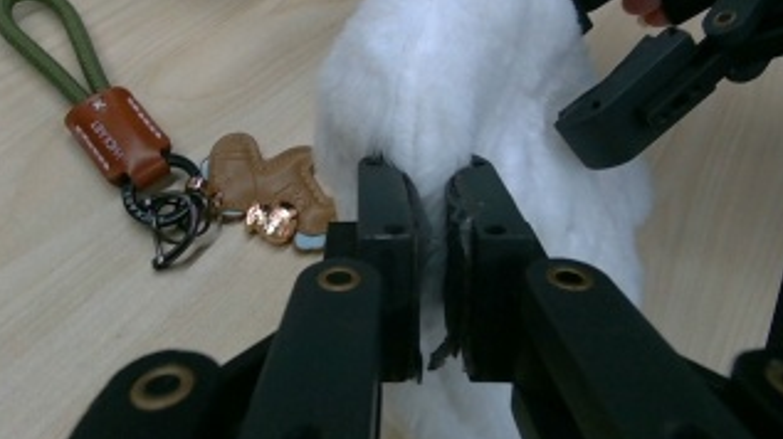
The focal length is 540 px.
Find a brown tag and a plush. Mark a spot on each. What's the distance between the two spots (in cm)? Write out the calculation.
Brown tag: pixel (114, 129), depth ≈ 19.1 cm
Plush: pixel (455, 67), depth ≈ 12.0 cm
Gap in the image plane ≈ 11.2 cm
Depth gap = 19.1 − 12.0 = 7.1 cm
Straight-line distance = √(gap in the image plane² + depth gap²) = √(11.2² + 7.1²) = 13.3 cm
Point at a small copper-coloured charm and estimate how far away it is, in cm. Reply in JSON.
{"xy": [270, 220], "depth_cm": 19.6}
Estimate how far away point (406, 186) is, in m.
0.096
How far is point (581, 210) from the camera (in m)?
0.157
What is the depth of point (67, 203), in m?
0.185
